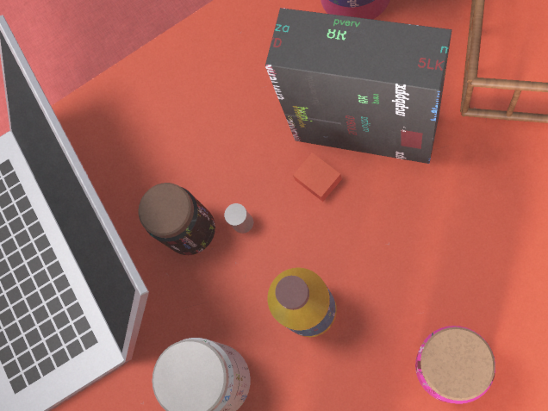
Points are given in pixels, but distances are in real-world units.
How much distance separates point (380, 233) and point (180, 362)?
0.26 metres

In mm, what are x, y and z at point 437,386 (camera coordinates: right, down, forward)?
(148, 165, 644)

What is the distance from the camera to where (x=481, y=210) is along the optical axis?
77.3 cm

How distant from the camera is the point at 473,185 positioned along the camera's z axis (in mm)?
782

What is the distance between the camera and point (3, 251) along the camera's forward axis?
2.766 feet

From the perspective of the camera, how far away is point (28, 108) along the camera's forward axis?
73.7 cm

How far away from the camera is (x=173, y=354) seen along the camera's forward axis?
679 mm

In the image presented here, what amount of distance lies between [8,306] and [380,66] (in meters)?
0.51

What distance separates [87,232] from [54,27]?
1.31m

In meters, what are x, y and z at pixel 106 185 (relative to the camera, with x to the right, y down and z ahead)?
(-0.204, -0.024, 0.856)

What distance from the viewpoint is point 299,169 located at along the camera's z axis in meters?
0.80

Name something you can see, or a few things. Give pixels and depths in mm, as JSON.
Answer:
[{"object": "box", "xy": [359, 82], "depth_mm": 626}, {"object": "cylinder", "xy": [239, 218], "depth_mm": 775}, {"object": "jar", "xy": [455, 364], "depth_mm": 646}, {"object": "bottle", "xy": [302, 302], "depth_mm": 638}]

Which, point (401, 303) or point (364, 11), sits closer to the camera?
point (401, 303)

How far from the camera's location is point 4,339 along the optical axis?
0.81 meters

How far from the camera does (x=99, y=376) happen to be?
784 millimetres
